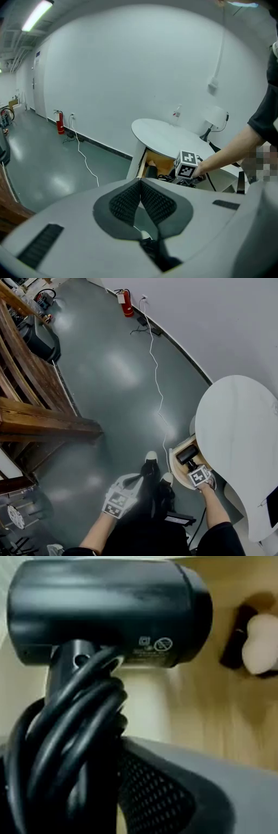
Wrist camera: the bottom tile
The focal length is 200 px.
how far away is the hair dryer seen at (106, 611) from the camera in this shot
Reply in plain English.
It's about 4.1 inches away.

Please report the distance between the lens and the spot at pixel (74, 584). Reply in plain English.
Somewhere near 3.8 inches.

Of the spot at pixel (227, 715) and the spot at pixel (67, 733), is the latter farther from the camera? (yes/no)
No

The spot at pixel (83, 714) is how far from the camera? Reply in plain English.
Roughly 3.4 inches.

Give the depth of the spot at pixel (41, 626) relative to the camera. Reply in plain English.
The depth is 3.9 inches.

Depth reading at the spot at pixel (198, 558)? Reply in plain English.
The spot at pixel (198, 558) sits about 5.6 inches away.

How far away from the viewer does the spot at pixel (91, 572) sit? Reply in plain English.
3.9 inches.

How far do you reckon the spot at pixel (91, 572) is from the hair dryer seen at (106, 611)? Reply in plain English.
My estimate is 1.0 inches.

